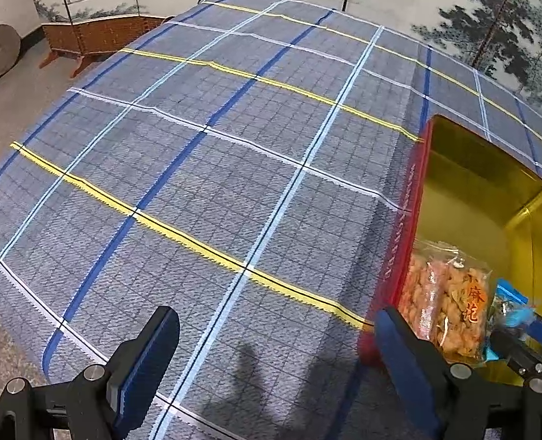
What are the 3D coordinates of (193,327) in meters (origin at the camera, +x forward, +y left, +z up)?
(0.189, 0.053, -0.072)

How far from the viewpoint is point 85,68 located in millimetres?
1415

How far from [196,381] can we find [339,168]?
8.29 inches

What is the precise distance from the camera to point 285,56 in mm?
370

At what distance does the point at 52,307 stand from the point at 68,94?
0.948 ft

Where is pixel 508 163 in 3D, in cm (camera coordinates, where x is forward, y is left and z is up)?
(24.5, -25.2, 6.3)

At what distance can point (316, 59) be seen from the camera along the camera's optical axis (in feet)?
1.223

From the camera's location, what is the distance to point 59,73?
1417mm

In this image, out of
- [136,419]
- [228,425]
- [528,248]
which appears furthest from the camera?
[528,248]

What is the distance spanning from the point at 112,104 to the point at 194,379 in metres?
0.304

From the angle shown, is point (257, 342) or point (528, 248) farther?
point (528, 248)

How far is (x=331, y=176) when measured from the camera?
263 millimetres

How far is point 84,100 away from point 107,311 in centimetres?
27.3

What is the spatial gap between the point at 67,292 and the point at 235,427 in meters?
0.158

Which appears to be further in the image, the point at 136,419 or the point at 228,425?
the point at 228,425

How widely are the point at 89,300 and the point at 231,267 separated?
0.113m

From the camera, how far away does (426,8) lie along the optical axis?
705mm

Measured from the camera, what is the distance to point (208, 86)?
323 mm

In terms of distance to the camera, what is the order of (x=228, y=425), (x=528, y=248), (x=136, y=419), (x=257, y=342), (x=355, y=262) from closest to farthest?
(x=136, y=419)
(x=228, y=425)
(x=257, y=342)
(x=355, y=262)
(x=528, y=248)

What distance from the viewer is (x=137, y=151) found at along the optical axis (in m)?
0.265

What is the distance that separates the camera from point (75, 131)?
0.278m

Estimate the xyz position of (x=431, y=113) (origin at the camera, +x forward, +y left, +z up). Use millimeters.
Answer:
(336, -207, 140)

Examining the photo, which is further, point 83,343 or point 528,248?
point 528,248
